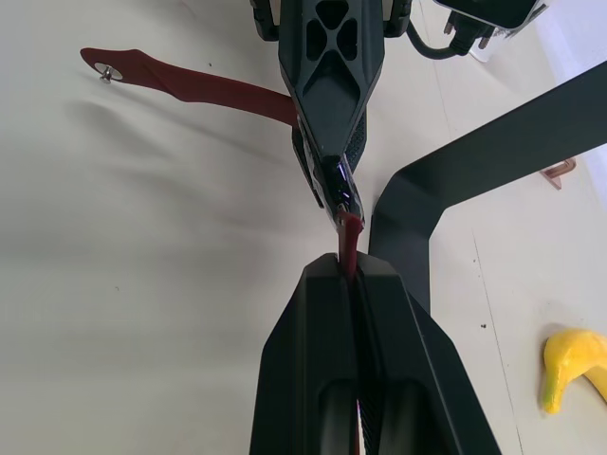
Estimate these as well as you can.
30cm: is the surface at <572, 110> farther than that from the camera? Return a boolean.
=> False
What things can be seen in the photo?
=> Robot grippers, a reddish-brown strap, a bent black strip, a cable, a yellow banana
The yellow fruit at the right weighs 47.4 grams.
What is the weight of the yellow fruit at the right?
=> 47.4 grams
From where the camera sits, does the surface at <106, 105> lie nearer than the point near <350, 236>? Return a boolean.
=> False
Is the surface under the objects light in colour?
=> Yes, it is
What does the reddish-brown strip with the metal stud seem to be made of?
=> It seems to be made of leather or a leather-like material.
